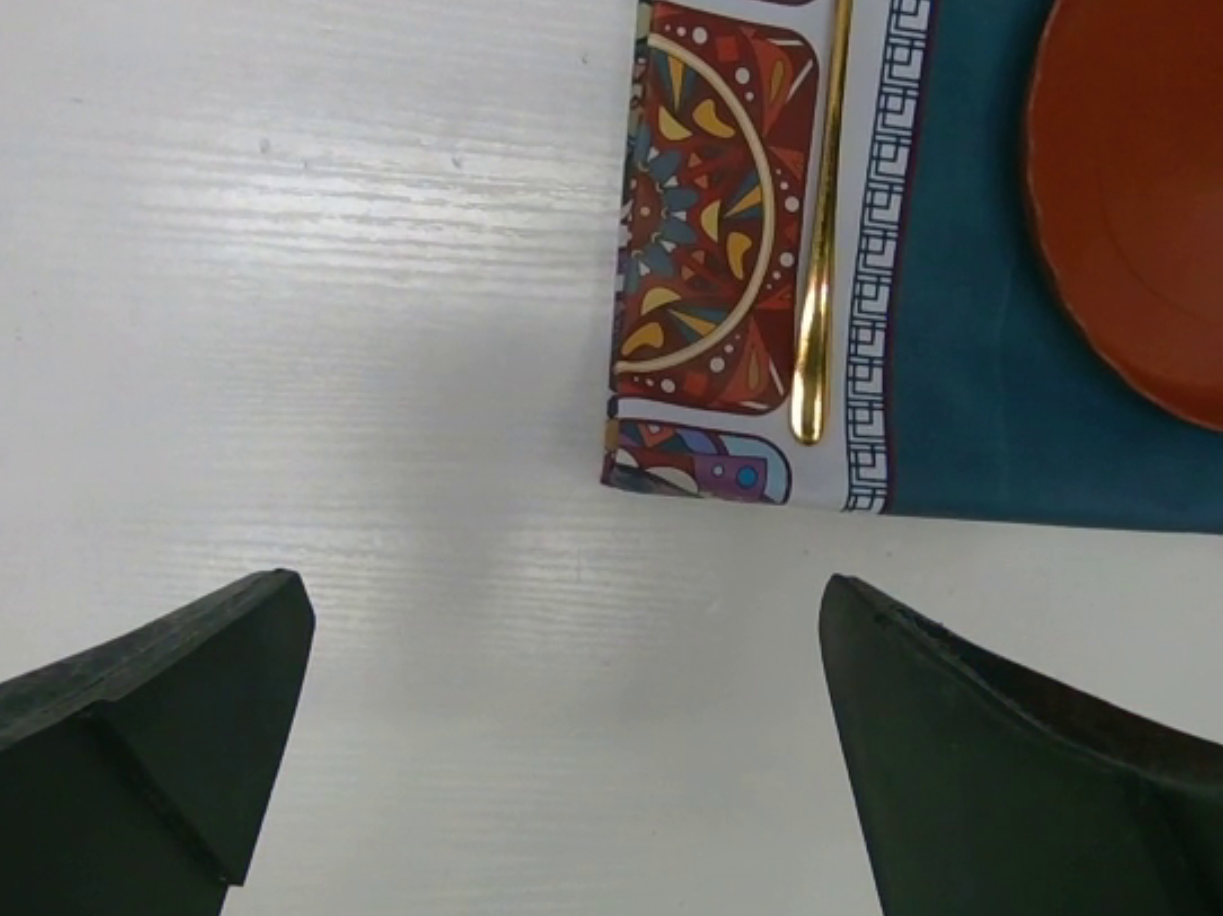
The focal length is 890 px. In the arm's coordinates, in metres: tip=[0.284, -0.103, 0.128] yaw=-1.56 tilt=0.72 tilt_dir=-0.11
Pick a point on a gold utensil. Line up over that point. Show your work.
Gold utensil: pixel (815, 319)
Going straight down, the gripper lands at: (534, 473)
Gap right in the picture ≈ 0.082 m
Gap up in the picture ≈ 0.046 m
Picture right, in the arm's axes = (cos(yaw), sin(yaw)) = (cos(-1.56), sin(-1.56)) = (0.011, -1.000)
Picture up, in the arm's axes = (-sin(yaw), cos(yaw)) = (1.000, 0.011)
Move = gap right × picture right + gap up × picture up = 0.082 × (0.011, -1.000) + 0.046 × (1.000, 0.011) = (0.047, -0.081) m
Goal = tip + move = (0.284, -0.103) + (0.047, -0.081) = (0.331, -0.184) m
Length of the move = √(0.047² + (-0.081)²) = 0.094 m
Already lined up (within 0.02 m)? 0.094 ≥ 0.02, so no
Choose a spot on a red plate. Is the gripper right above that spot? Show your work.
Red plate: pixel (1167, 75)
Going straight down, the gripper lands at: (534, 473)
Gap right in the picture ≈ 0.186 m
Gap up in the picture ≈ 0.118 m
Picture right, in the arm's axes = (cos(yaw), sin(yaw)) = (cos(-1.56), sin(-1.56)) = (0.011, -1.000)
Picture up, in the arm's axes = (-sin(yaw), cos(yaw)) = (1.000, 0.011)
Move = gap right × picture right + gap up × picture up = 0.186 × (0.011, -1.000) + 0.118 × (1.000, 0.011) = (0.120, -0.185) m
Goal = tip + move = (0.284, -0.103) + (0.120, -0.185) = (0.404, -0.288) m
Length of the move = √(0.120² + (-0.185)²) = 0.221 m
Lined up (within 0.02 m)? 0.221 ≥ 0.02, so no
